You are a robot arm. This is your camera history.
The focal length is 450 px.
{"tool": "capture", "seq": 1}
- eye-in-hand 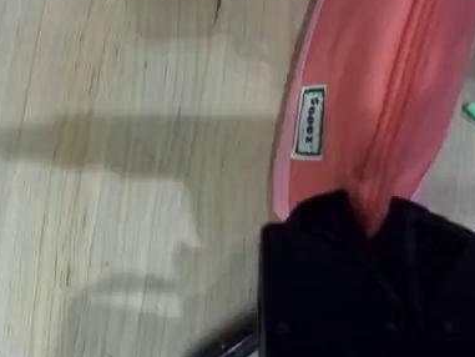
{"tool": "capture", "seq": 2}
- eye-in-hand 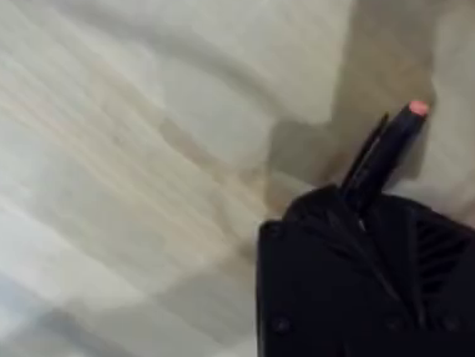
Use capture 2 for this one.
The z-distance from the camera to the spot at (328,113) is 20 cm.
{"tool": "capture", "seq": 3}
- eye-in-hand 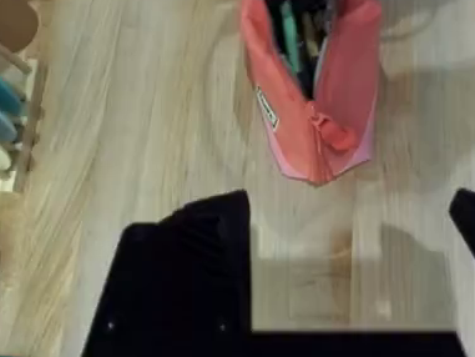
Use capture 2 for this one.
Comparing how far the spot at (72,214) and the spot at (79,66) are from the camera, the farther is the spot at (72,214).
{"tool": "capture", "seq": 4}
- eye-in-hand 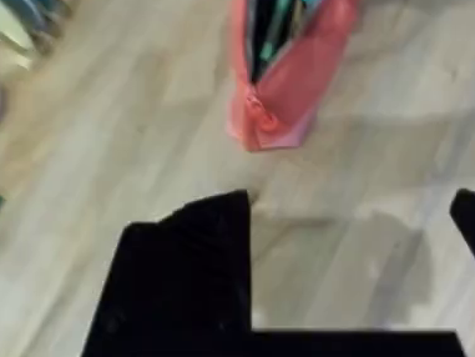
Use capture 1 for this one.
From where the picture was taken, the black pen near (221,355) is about 24 cm away.
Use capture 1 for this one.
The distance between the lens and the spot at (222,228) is 25 cm.
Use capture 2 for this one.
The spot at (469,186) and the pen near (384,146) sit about 5 cm from each other.
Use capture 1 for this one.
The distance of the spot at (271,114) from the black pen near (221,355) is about 13 cm.
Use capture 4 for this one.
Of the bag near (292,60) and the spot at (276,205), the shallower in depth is the bag near (292,60).
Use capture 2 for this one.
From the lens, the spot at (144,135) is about 21 cm away.
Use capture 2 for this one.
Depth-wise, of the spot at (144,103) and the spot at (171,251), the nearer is the spot at (144,103).
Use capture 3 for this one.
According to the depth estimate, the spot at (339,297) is 35 cm from the camera.
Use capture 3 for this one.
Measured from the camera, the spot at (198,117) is 41 cm away.
